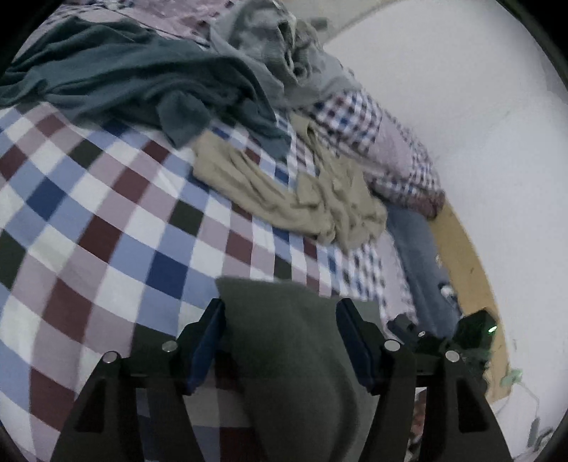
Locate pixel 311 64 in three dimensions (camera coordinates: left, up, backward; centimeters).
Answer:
(-7.8, 43.7, -38.7)

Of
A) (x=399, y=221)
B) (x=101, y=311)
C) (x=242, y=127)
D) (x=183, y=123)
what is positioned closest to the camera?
(x=101, y=311)

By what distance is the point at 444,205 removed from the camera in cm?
100.1

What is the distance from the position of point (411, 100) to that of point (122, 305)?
142.4 cm

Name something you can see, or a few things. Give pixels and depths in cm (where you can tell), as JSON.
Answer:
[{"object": "grey garment", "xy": [302, 355]}, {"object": "beige cloth", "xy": [302, 199], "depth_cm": 26.1}, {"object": "checked bed", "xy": [107, 231], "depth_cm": 10.0}]

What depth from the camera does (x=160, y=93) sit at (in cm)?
13.6

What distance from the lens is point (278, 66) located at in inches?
12.95

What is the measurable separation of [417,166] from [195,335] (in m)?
1.001

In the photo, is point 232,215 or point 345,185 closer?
point 232,215

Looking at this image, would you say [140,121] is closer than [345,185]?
Yes

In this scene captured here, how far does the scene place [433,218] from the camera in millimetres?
1000

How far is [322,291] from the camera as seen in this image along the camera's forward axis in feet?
0.793

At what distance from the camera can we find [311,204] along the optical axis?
0.278 metres

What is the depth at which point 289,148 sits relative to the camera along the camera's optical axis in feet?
1.109

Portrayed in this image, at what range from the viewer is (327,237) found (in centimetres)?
28.6

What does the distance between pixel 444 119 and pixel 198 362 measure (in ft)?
5.277

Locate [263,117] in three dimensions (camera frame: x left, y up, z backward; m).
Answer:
(0.024, 0.195, -0.289)

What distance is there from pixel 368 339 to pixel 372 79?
4.055 feet
